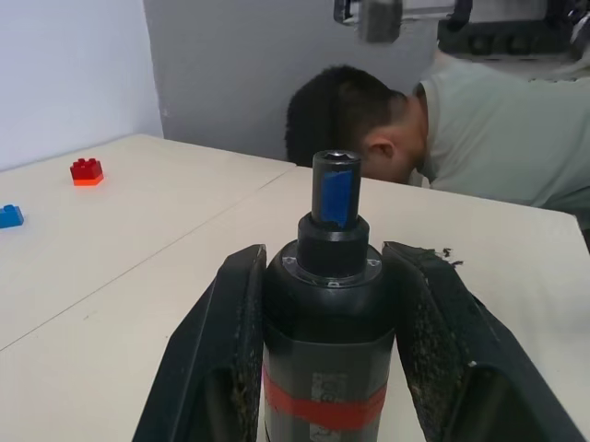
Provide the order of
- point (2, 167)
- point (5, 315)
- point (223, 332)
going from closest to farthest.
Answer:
point (223, 332), point (5, 315), point (2, 167)

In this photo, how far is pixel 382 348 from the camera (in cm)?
8.2

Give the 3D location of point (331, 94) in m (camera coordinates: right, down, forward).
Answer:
(0.062, -0.221, 0.623)

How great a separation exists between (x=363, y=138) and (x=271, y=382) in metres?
0.554

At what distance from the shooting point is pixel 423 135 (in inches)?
23.51

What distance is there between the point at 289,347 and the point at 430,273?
35mm

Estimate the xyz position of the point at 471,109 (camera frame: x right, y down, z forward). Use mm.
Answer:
(273, -177, 557)

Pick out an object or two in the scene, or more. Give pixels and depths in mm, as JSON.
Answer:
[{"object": "person", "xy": [434, 138], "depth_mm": 592}]

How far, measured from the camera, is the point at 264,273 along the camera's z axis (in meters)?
0.088

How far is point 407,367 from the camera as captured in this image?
7.9cm

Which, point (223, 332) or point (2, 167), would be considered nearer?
point (223, 332)

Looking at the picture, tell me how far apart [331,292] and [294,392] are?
29mm

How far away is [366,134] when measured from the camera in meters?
0.599

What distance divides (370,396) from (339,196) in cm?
4.9

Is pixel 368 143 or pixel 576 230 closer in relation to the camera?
pixel 576 230

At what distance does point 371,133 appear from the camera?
0.596 meters

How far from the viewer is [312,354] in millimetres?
80

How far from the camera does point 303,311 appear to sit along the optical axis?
77 millimetres
